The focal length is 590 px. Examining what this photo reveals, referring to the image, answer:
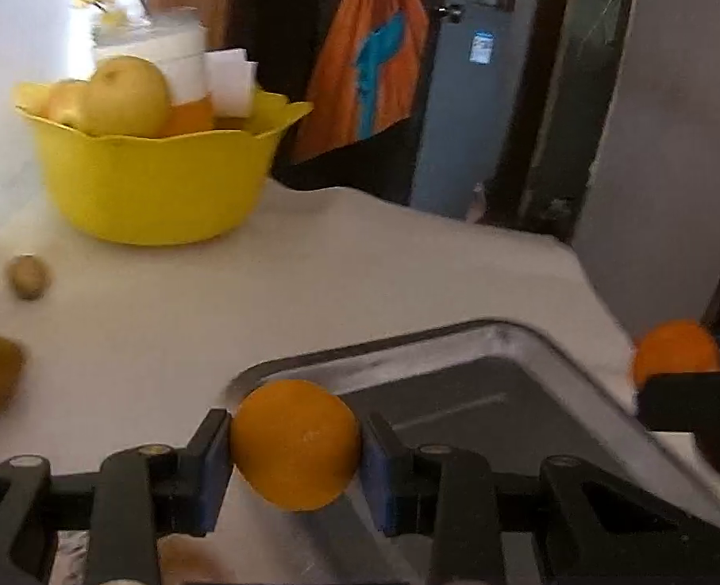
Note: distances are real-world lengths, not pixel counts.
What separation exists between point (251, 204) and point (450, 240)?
0.592 ft

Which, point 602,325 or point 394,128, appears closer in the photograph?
point 602,325

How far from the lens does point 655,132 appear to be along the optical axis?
125.3cm

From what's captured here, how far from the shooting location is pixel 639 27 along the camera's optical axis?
1313mm

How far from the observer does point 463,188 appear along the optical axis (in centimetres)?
200.8

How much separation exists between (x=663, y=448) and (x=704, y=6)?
3.883 ft

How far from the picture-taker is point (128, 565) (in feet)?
0.207

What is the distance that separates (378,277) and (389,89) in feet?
2.699

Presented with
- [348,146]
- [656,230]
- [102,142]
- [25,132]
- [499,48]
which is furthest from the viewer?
[499,48]

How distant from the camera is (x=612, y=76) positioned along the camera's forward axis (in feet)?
4.830

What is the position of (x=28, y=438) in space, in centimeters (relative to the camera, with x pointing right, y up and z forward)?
(-14.7, -6.7, 22.8)

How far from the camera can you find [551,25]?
81.57 inches

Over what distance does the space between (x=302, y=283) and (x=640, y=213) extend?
118.8cm

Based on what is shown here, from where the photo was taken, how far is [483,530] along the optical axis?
76 mm

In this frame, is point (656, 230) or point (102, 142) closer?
point (102, 142)

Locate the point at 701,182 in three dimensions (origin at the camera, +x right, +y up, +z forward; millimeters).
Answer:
(711, 220, 1056)

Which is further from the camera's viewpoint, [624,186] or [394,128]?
[624,186]

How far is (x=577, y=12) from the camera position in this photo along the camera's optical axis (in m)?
2.002

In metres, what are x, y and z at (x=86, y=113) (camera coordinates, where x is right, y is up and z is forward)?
(-0.153, 0.102, 0.297)

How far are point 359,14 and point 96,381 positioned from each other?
0.805 m

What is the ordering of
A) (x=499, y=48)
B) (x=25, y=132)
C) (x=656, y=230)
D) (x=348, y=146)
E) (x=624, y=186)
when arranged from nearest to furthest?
(x=25, y=132)
(x=348, y=146)
(x=656, y=230)
(x=624, y=186)
(x=499, y=48)

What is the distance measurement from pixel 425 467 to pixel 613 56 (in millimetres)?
1672

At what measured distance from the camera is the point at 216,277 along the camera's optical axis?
380 mm
